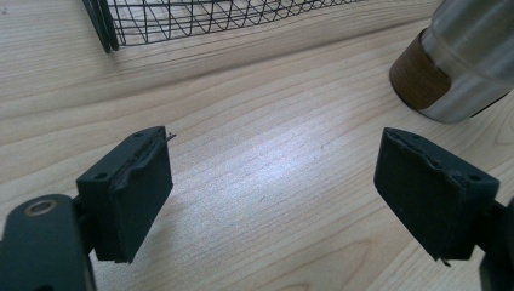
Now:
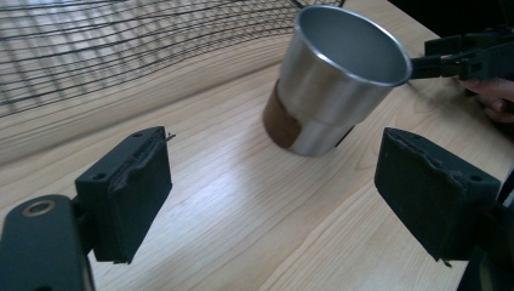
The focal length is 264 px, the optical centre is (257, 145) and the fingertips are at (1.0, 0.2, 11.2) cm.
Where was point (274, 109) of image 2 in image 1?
[415, 63]
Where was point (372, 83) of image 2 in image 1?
out of view
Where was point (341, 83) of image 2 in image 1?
out of view
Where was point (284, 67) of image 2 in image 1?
[453, 4]
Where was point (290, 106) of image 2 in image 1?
[442, 55]
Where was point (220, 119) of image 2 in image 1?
[348, 72]
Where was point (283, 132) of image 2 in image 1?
[421, 90]
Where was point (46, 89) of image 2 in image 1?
[188, 24]
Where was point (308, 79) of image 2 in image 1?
[491, 14]
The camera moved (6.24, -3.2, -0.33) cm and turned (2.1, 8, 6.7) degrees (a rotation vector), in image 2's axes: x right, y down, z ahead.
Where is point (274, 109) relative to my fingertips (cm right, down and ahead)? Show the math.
Same point in image 1: (415, 63)
Lens distortion: small
With the camera's turn undone = (415, 63) rotated by (-2.1, -8, -6.7) degrees = (358, 64)
Disparity in x = 358 - 274 = 84 px
Pixels from centre = 358 - 257 = 101 px
Depth = (focal length * move right - pixels from centre * move ahead) / disparity = (264 * 6.24 - 101 * (-0.33)) / 84 = (1647.36 - (-33.33)) / 84 = 1680.69 / 84 = 20.0 cm
Right of the camera = (x - centre x) * depth / focal length = (274 - 257) * 20.0 / 264 = 1.3 cm
Down from the camera = (y - centre y) * depth / focal length = (109 - 145) * 20.0 / 264 = -2.7 cm
Offset = (right, down, depth) - fingertips = (1.3, -2.7, 20.0) - (1.0, 0.2, 11.2) = (0.3, -2.9, 8.8) cm
Between the fingers? no
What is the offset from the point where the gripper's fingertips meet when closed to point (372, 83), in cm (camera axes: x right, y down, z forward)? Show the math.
Same point in image 1: out of view, so can't triangulate
Estimated depth ≈ 13.8 cm
Right of the camera = (x - centre x) * depth / focal length = (372 - 257) * 13.8 / 264 = 6.0 cm
Down from the camera = (y - centre y) * depth / focal length = (83 - 145) * 13.8 / 264 = -3.2 cm
Offset = (right, down, depth) - fingertips = (6.0, -3.2, 13.8) - (1.0, 0.2, 11.2) = (5.0, -3.4, 2.6) cm
Between the fingers? no
